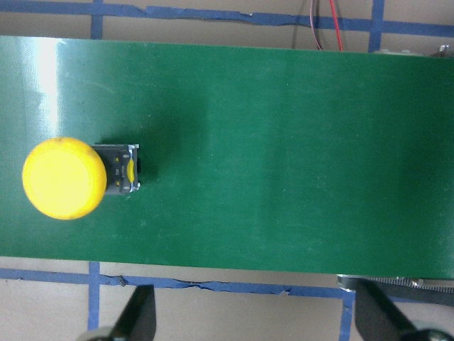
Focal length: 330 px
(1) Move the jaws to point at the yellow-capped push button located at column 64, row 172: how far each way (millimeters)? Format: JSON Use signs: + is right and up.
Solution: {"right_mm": -90, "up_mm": 58}
